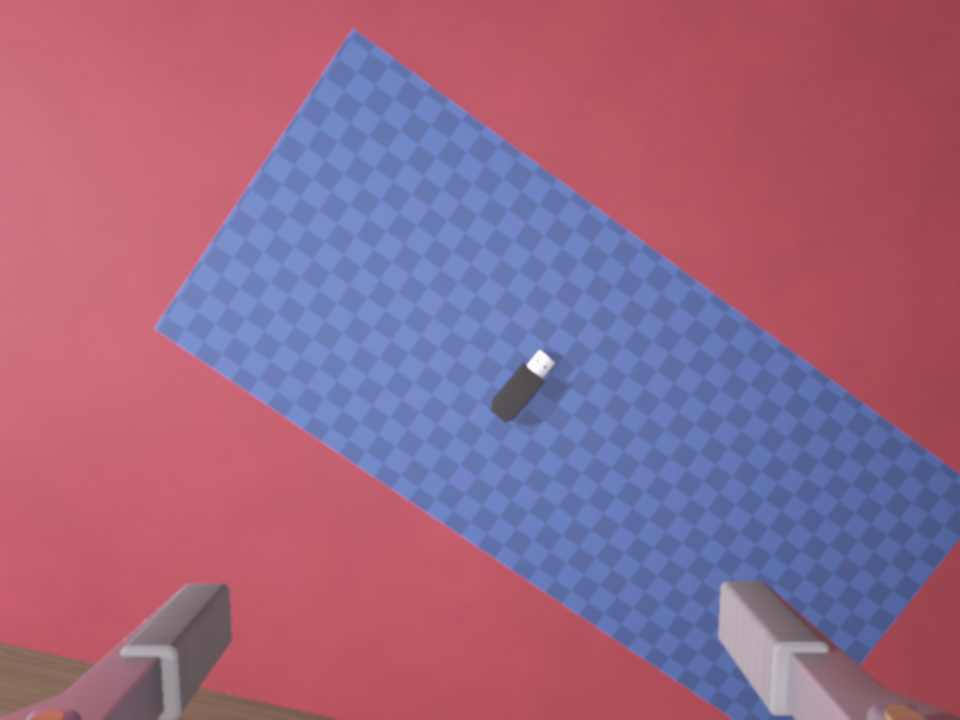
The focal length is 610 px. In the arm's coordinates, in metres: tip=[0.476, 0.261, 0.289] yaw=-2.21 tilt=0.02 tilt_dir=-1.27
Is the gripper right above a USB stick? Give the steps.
USB stick: pixel (521, 387)
Going straight down, the gripper lands at: (470, 406)
Gap right in the image: about 0.029 m
Gap up in the image: about 0.013 m
Image right, in the arm's axes = (cos(yaw), sin(yaw)) = (cos(-2.21), sin(-2.21)) = (-0.597, -0.803)
Image up, in the arm's axes = (-sin(yaw), cos(yaw)) = (0.803, -0.597)
Move = gap right * image right + gap up * image up = 0.029 * (-0.597, -0.803) + 0.013 * (0.803, -0.597) = (-0.007, -0.031) m
Target = tip + move = (0.476, 0.261) + (-0.007, -0.031) = (0.469, 0.230) m
Distance to move = sqrt((-0.007)^2 + (-0.031)^2) = 0.032 m
Lined up (within 0.02 m)? 0.032 >= 0.02, so no
